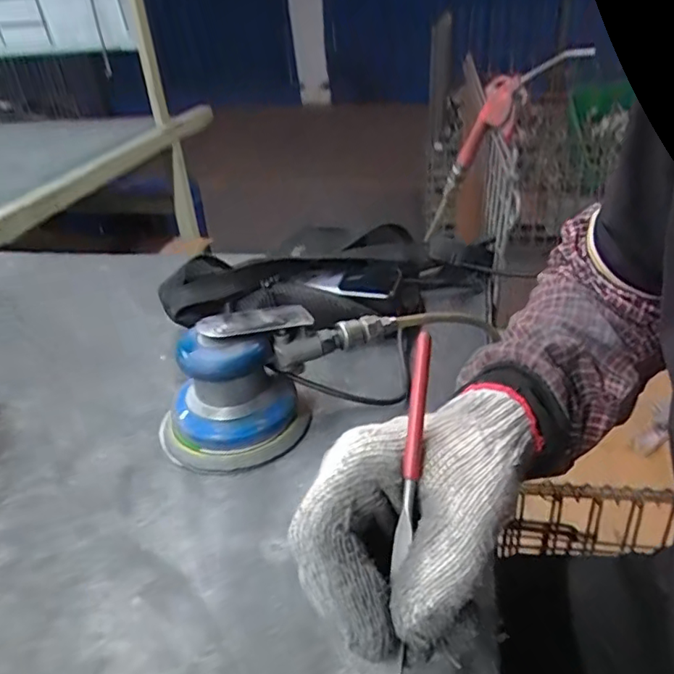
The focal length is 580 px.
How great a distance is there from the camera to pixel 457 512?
0.773 feet

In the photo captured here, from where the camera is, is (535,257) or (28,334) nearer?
(28,334)

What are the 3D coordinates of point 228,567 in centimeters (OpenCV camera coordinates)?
(-6.8, 14.4, 35.9)

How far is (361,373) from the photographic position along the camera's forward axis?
51.6cm

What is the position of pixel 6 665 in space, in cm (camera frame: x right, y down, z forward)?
(-18.2, 18.0, 31.7)

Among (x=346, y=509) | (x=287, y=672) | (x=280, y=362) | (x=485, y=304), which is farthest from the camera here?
(x=485, y=304)

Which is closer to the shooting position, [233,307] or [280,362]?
[280,362]

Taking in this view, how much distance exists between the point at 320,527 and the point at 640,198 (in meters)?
0.242

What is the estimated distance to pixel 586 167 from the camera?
738 mm

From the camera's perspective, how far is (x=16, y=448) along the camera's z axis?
46.8 cm

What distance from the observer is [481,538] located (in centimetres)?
22.9

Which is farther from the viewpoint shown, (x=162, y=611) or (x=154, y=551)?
(x=154, y=551)

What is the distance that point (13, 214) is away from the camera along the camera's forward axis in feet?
3.402

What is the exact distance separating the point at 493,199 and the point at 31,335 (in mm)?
577

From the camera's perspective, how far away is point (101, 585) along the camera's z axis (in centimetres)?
35.4

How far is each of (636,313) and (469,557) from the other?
233mm

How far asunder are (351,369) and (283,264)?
0.439ft

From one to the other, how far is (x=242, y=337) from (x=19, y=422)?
0.761ft

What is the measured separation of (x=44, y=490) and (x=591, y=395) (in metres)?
0.385

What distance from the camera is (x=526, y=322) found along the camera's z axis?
1.253 feet

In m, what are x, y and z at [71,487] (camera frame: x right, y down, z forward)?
(-0.195, 0.110, 0.423)

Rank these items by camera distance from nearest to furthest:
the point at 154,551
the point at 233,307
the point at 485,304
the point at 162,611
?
the point at 162,611
the point at 154,551
the point at 233,307
the point at 485,304

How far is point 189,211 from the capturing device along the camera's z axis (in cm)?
214.7
